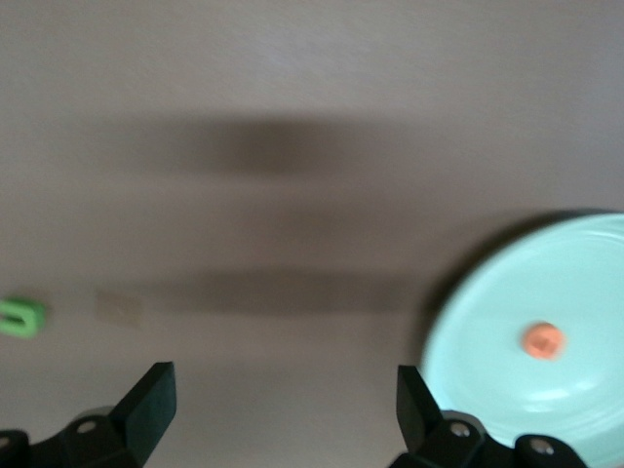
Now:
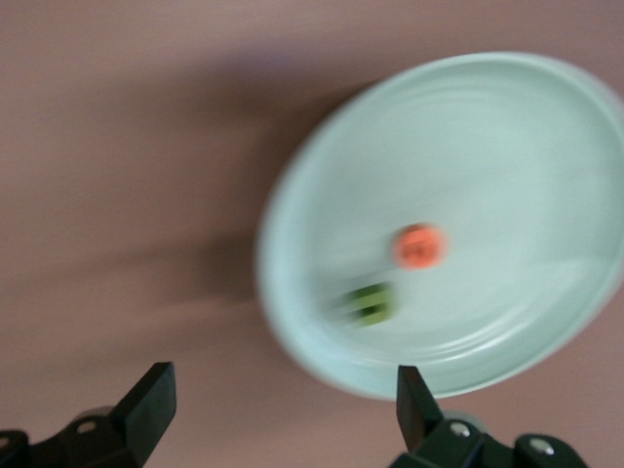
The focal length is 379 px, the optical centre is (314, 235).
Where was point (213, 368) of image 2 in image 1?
[330, 398]
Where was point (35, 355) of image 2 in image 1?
[191, 347]
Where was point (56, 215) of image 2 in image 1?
[273, 240]
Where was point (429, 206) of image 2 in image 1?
[562, 311]
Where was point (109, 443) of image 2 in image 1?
on the gripper
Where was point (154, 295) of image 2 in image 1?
[315, 324]
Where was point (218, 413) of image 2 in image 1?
[314, 440]
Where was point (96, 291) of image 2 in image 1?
[270, 307]
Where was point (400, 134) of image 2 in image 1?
[563, 252]
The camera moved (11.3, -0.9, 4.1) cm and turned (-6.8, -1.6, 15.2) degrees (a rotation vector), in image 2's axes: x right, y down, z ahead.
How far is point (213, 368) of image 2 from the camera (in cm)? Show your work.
Match in image 1: (330, 398)
Lens distortion: small
With the camera's turn undone = (330, 398) rotated by (6.8, 1.6, -15.2) degrees = (374, 337)
Shift in x = 374 − 213 = 161 px
Pixels from centre = 374 − 314 = 60 px
Depth = (focal length × move right − pixels from centre × move ahead) ÷ shift = (379 × 11.3 − 60 × 4.1) ÷ 161 = (4282.7 − 246) ÷ 161 = 4036.7 ÷ 161 = 25.1 cm
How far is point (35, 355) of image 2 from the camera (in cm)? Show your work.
Match in image 1: (191, 347)
Lens distortion: small
With the camera's turn undone = (191, 347) rotated by (6.8, 1.6, -15.2) degrees = (233, 325)
Shift in x = 233 − 35 = 198 px
Pixels from centre = 233 − 314 = -81 px
Depth = (focal length × move right − pixels from centre × move ahead) ÷ shift = (379 × 11.3 − (-81) × 4.1) ÷ 198 = (4282.7 − (-332.1)) ÷ 198 = 4614.8 ÷ 198 = 23.3 cm
